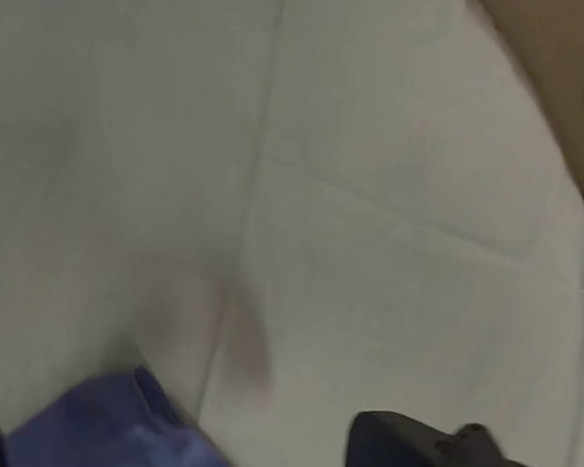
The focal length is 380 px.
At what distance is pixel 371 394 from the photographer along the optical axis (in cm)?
15.4

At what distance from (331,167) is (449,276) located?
0.280 ft

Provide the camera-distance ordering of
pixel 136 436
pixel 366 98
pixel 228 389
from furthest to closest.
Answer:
pixel 366 98, pixel 228 389, pixel 136 436

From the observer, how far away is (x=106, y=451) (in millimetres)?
102

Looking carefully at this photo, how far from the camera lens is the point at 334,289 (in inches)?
6.51

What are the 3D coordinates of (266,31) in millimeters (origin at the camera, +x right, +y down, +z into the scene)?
(-9, -125, 221)

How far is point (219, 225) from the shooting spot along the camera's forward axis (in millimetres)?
154

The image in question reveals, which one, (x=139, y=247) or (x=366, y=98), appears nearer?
(x=139, y=247)

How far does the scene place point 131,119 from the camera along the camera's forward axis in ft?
0.517

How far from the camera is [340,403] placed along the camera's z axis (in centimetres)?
14.7

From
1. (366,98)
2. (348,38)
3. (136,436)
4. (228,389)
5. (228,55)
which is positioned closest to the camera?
(136,436)

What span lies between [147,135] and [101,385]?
107 mm

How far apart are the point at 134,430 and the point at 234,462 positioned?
0.038 m

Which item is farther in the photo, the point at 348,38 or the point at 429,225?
the point at 348,38

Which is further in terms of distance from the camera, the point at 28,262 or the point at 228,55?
the point at 228,55

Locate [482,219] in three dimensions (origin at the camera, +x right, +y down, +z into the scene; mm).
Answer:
(123, -9, 232)

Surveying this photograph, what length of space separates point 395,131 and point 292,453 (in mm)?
182

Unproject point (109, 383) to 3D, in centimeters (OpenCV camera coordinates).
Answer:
(-5.9, 5.1, 11.2)

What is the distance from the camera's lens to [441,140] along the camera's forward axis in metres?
0.246

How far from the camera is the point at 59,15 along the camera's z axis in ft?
0.551

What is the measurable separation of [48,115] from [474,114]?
0.294m

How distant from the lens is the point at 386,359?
0.164 meters

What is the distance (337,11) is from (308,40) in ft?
0.197
